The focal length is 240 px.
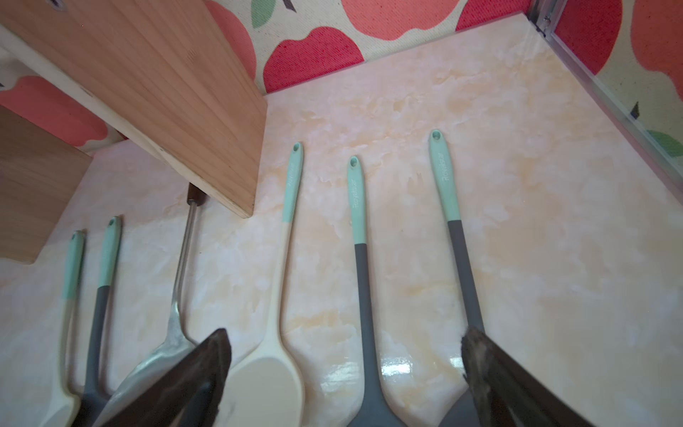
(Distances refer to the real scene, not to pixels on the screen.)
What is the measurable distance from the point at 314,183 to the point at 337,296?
130mm

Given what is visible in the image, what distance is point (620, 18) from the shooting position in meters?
0.27

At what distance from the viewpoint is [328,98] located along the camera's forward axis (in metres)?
0.36

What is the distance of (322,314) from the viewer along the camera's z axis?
22.2 cm

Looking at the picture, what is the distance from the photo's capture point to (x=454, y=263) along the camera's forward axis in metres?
0.21

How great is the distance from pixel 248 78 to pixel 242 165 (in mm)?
137

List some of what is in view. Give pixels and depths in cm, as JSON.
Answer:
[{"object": "cream spatula", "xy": [266, 377], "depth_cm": 20.6}, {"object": "metal turner", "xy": [177, 325], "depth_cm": 25.5}, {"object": "grey spatula", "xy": [362, 295], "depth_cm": 20.9}]

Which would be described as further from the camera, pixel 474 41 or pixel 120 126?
pixel 474 41

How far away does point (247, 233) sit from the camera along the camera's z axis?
0.29 meters

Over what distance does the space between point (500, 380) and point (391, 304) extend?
0.449 feet

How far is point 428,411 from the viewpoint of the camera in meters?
0.17

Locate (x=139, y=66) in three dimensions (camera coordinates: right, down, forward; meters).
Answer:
(-0.159, -0.101, 0.185)

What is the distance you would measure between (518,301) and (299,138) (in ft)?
0.97

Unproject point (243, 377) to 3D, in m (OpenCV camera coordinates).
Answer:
(-0.089, 0.143, 0.212)

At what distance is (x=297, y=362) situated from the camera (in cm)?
20.7

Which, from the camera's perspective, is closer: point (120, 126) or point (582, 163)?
point (120, 126)

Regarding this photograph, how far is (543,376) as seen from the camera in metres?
0.16

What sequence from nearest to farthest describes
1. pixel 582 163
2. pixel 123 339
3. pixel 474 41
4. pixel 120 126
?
1. pixel 120 126
2. pixel 582 163
3. pixel 123 339
4. pixel 474 41
